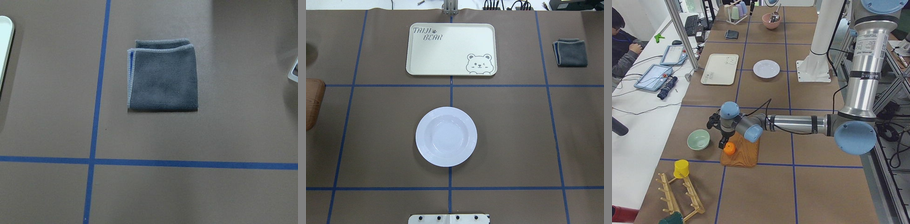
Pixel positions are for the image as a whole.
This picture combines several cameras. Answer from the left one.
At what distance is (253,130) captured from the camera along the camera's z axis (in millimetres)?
357

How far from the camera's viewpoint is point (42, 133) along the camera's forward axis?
0.41 metres

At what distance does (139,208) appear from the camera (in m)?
0.35

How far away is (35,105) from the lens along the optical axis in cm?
42.1

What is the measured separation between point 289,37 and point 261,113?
153 mm

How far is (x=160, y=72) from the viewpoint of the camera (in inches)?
15.43

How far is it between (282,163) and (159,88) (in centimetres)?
23.3

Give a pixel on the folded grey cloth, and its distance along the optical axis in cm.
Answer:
(163, 77), 38.9 cm

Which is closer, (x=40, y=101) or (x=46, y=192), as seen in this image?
(x=46, y=192)

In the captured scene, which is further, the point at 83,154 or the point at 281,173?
the point at 83,154

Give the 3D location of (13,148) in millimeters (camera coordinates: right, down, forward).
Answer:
(-257, 70, 405)

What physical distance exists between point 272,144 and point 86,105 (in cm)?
32.9

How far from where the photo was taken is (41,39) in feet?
1.50

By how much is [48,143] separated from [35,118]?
0.06m

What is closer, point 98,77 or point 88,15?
point 98,77

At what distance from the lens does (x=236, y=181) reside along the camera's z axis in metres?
0.34

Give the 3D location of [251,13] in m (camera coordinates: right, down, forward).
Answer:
(0.195, -0.188, 0.410)

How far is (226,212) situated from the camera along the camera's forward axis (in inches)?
13.09
